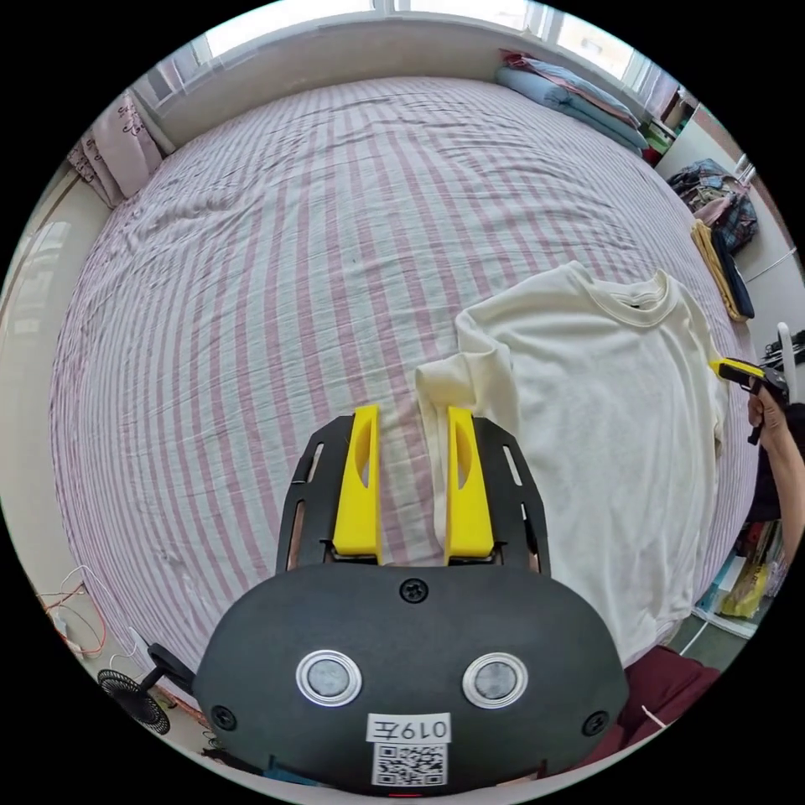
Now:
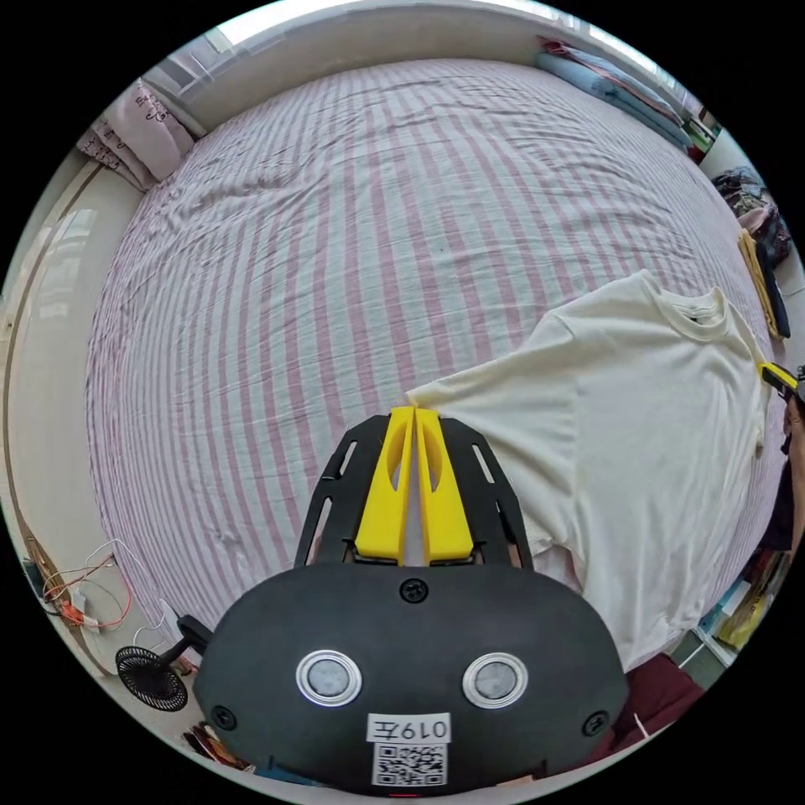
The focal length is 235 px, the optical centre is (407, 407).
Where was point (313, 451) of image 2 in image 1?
[233, 466]
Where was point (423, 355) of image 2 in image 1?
[333, 365]
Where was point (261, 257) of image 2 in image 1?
[197, 279]
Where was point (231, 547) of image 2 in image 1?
[177, 568]
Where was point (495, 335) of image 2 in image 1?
[404, 340]
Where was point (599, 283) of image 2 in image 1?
[520, 279]
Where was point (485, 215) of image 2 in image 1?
[401, 224]
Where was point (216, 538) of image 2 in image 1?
[163, 560]
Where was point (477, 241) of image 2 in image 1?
[389, 249]
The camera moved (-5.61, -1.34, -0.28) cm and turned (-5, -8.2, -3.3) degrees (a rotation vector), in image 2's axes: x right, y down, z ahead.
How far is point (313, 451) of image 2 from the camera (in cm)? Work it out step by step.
Same point in image 1: (233, 466)
Lens distortion: too large to triangulate
Depth by eye ≈ 24.2 cm
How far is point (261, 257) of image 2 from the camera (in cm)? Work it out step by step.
Same point in image 1: (197, 279)
Lens distortion: too large to triangulate
Depth by eye ≈ 26.1 cm
